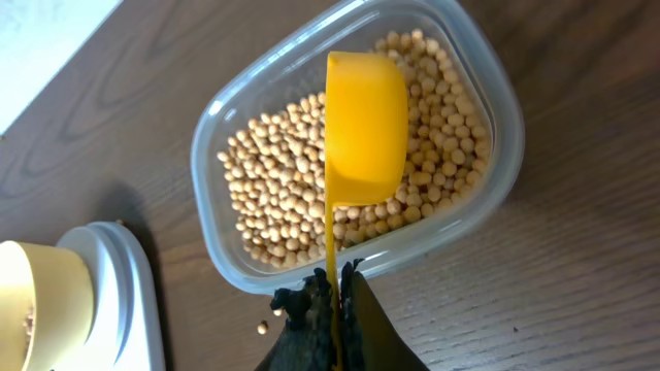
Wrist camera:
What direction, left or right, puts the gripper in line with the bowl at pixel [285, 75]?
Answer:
left
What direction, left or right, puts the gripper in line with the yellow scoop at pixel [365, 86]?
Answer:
right
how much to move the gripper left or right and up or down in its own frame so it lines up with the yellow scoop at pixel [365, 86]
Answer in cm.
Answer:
right 1 centimetre, up 5 centimetres
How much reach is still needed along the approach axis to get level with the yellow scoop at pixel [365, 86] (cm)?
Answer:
4 centimetres
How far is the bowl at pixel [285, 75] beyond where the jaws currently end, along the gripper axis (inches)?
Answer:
5 inches
